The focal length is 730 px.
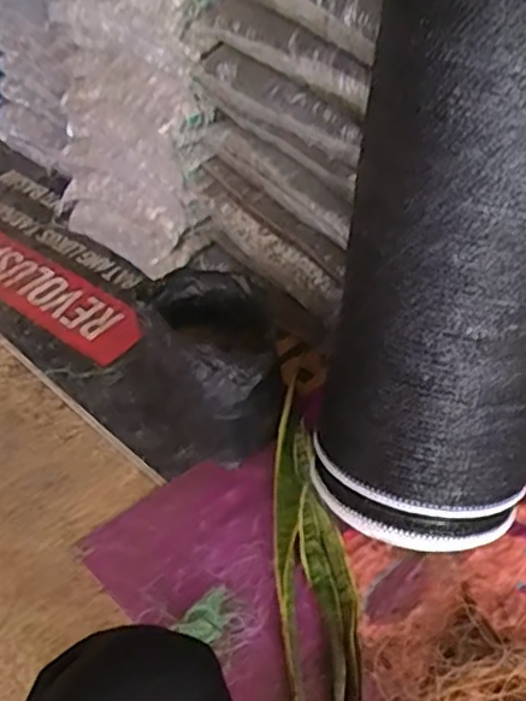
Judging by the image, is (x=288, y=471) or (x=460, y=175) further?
(x=288, y=471)

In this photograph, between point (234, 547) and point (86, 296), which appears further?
point (86, 296)

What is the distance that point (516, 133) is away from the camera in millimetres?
645

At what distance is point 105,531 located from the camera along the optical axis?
0.908 metres

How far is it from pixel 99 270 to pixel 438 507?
2.558ft

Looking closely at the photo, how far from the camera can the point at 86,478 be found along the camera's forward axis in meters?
0.985

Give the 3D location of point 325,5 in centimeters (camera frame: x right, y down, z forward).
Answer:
(6.9, -37.5, 87.1)

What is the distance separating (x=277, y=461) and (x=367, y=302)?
29.1 centimetres

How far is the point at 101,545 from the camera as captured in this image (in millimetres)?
896

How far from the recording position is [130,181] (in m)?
1.231

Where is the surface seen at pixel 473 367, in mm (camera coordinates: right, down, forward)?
(206, 20, 724)

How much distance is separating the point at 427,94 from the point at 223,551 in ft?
1.828

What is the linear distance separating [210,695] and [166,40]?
908 mm

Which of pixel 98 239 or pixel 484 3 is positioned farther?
pixel 98 239

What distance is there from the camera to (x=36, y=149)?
5.201ft

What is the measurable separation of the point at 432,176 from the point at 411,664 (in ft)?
1.699

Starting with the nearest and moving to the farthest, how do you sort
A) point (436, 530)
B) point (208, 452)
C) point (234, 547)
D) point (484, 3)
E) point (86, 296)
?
point (484, 3) < point (436, 530) < point (234, 547) < point (208, 452) < point (86, 296)

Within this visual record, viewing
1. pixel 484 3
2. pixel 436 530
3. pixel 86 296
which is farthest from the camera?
pixel 86 296

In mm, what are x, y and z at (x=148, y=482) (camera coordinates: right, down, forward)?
(-155, 181, 981)

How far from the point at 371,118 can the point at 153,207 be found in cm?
53.3

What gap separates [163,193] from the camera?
47.13 inches

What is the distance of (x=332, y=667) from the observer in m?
0.772

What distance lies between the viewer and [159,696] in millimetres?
389
